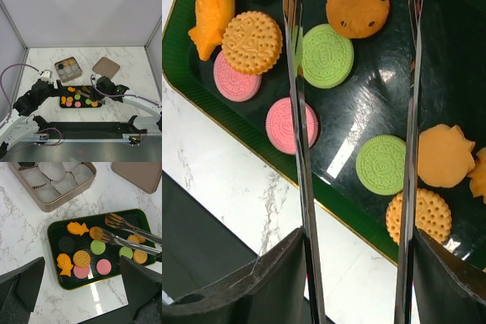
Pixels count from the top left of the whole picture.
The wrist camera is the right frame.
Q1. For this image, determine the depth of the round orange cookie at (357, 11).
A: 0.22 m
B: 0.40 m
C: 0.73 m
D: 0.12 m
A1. A: 0.22 m

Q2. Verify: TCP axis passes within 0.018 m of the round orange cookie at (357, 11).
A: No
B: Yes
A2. A: No

